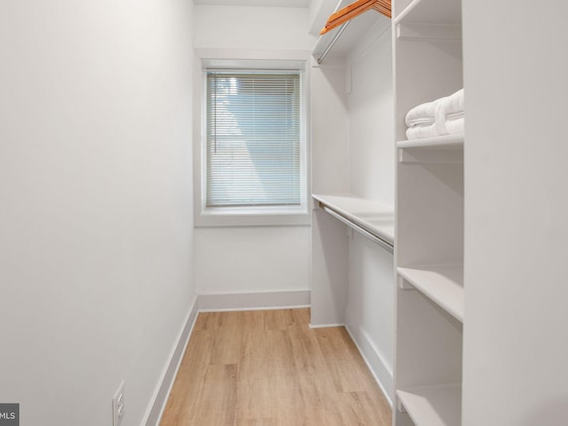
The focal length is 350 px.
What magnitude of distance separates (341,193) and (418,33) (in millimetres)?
1568

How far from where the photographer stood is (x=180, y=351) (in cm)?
209

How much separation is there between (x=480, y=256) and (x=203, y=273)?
8.31ft

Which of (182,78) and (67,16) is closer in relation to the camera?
(67,16)

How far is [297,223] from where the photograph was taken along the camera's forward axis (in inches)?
115

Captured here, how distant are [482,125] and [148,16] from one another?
57.8 inches

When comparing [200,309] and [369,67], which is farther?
[200,309]

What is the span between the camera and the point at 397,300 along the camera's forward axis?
3.68 feet

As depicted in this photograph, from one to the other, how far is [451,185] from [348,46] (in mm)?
1534

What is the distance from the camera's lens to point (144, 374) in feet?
4.61

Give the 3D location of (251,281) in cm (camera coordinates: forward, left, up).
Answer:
(293, 28, -59)

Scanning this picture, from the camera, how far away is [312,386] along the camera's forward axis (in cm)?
185

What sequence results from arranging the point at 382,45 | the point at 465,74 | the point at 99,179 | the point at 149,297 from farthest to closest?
the point at 382,45 > the point at 149,297 > the point at 99,179 > the point at 465,74

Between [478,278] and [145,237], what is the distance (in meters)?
1.24

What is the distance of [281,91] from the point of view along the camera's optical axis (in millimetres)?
3011

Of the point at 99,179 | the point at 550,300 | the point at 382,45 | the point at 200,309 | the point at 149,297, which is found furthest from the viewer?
the point at 200,309

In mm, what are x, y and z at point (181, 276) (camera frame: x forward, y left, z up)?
(2241, 676, -419)

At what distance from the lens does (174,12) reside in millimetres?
1998

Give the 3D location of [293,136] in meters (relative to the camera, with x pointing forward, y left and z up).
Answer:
(3.04, -0.08, 0.67)

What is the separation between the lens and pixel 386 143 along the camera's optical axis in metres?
1.86

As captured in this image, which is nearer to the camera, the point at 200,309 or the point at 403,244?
the point at 403,244

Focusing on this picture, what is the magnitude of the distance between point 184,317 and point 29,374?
5.52ft

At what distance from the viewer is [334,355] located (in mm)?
2186
